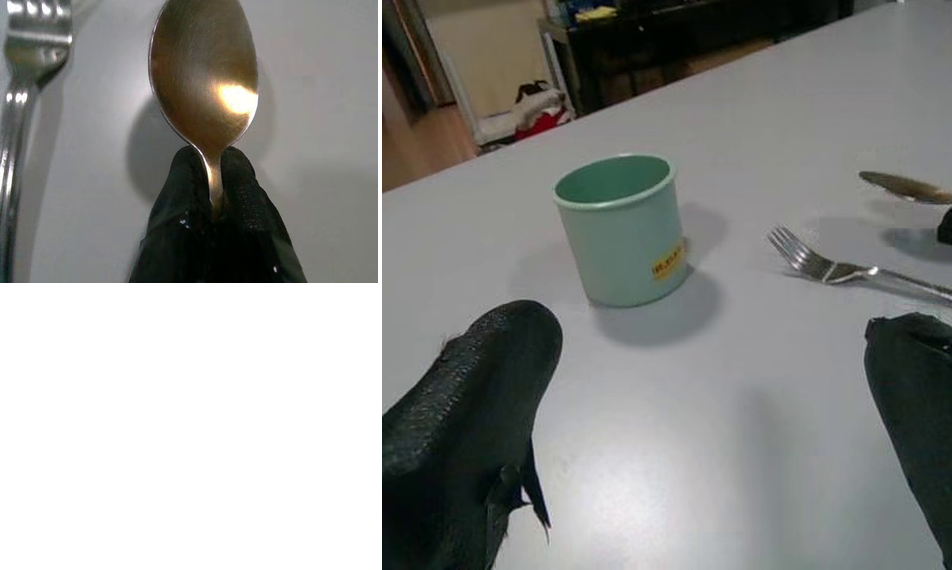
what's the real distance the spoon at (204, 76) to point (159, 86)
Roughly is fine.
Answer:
2 cm
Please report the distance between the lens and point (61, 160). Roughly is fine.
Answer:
10 cm
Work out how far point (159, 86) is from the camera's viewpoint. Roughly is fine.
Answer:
9 cm
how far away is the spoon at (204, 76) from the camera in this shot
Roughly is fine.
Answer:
10 cm
